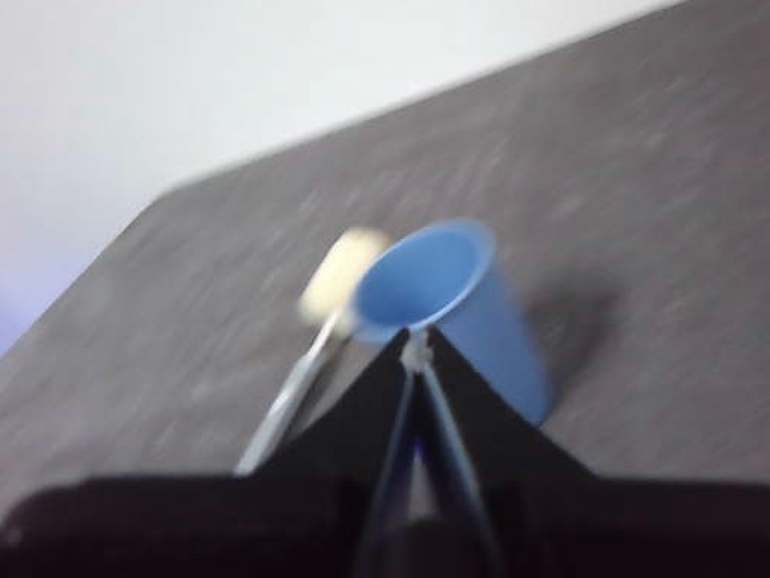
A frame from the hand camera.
Input: Approach-axis distance from fingertips to the upright cup located at (453, 307), please. I need it in mm. Answer in JSON.
Output: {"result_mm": 156}
Input: Relative to the gripper, how far over to the left or right is the upright cup located at (453, 307) in mm? Answer in JSON. Positive means left.
Output: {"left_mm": -16}
